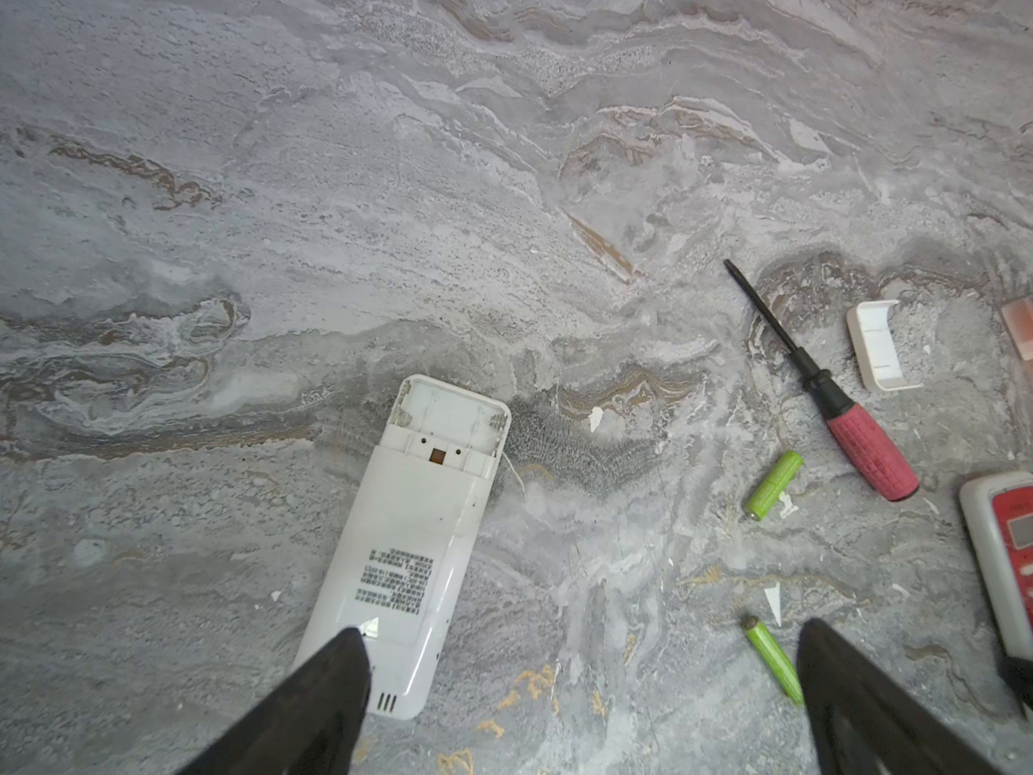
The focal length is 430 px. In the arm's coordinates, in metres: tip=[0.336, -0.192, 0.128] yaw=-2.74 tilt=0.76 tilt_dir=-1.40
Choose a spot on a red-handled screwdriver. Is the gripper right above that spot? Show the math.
Red-handled screwdriver: at (875, 456)
Where the gripper would land: (521, 585)
Offset right in the image ≈ 0.193 m
Offset up in the image ≈ 0.059 m
Image right, in the arm's axes = (cos(yaw), sin(yaw)) = (cos(-2.74), sin(-2.74)) = (-0.920, -0.391)
Image up, in the arm's axes = (-sin(yaw), cos(yaw)) = (0.391, -0.920)
Move = offset right · image right + offset up · image up = 0.193 · (-0.920, -0.391) + 0.059 · (0.391, -0.920) = (-0.154, -0.130) m
Target = tip + move = (0.336, -0.192) + (-0.154, -0.130) = (0.182, -0.322) m
Distance to move = √((-0.154)² + (-0.130)²) = 0.202 m
Lined up (within 0.02 m)? 0.202 ≥ 0.02, so no
